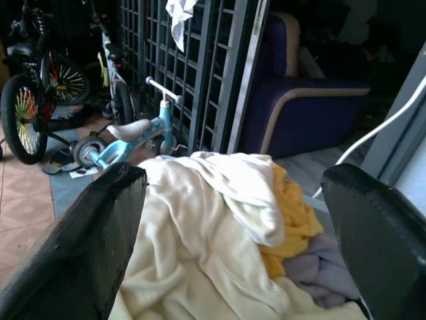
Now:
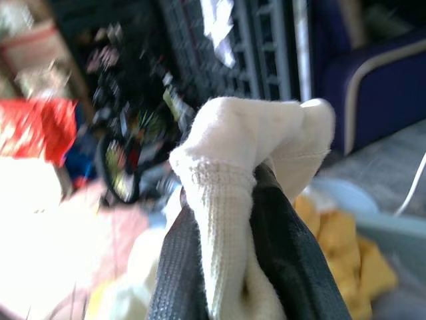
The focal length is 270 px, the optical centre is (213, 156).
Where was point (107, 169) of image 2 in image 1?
[14, 112]
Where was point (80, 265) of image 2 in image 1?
out of view
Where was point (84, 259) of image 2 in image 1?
out of view
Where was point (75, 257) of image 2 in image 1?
out of view
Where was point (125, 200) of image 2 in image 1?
[25, 153]
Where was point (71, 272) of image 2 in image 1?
out of view
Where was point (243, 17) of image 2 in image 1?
[207, 11]
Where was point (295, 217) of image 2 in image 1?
on the gripper
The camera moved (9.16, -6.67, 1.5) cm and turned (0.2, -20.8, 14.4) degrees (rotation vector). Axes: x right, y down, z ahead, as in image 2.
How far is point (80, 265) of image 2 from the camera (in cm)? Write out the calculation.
Match in image 1: out of view, so can't triangulate
Estimated depth ≈ 99.9 cm
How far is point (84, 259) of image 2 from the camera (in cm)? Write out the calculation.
Match in image 1: out of view, so can't triangulate
Estimated depth ≈ 102.1 cm
